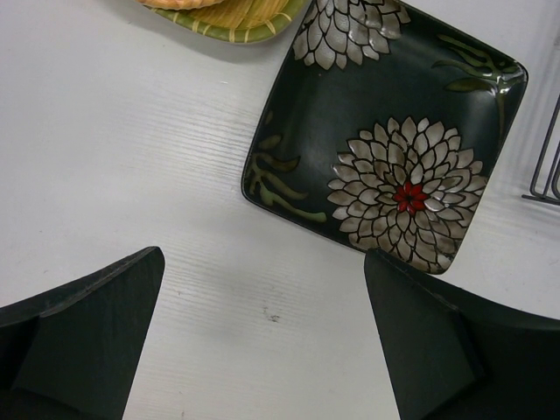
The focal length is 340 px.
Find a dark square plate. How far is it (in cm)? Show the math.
Position in the image: (391, 108)
Opposite edges: (275, 82), (490, 172)
Span in the image = sqrt((490 - 275)^2 + (172 - 82)^2) = 233 px
Actual span: about 19.4 cm
Distance from the camera = focal length * actual span / span in the image = 340 * 19.4 / 233 = 28.3 cm
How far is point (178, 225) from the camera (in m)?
0.29
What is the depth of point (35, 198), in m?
0.28
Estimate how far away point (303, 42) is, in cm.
26.7
